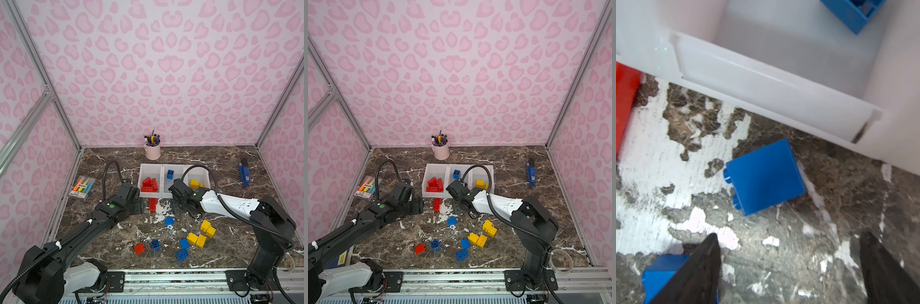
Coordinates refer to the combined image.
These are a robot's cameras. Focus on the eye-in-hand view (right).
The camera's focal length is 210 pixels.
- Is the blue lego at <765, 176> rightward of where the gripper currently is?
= no
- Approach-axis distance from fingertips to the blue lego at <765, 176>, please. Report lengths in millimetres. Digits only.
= 36
